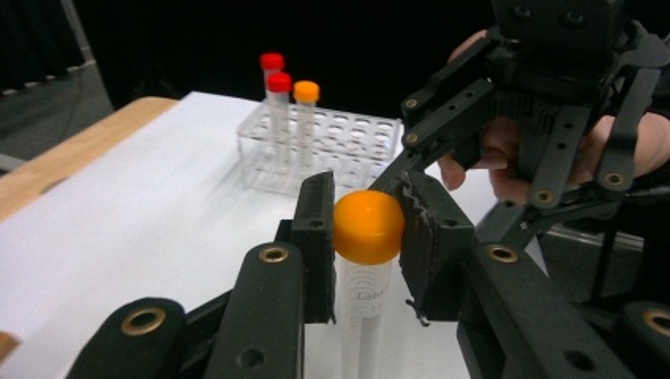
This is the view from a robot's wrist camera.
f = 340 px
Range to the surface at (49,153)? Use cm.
44.3 centimeters
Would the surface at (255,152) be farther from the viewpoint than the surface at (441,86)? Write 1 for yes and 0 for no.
1
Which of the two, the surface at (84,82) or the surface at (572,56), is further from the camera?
The surface at (84,82)
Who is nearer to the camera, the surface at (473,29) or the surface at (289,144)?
The surface at (289,144)
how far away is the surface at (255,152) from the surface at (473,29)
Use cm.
68.7 centimeters
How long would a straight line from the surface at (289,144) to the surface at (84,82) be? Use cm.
230.2 centimeters
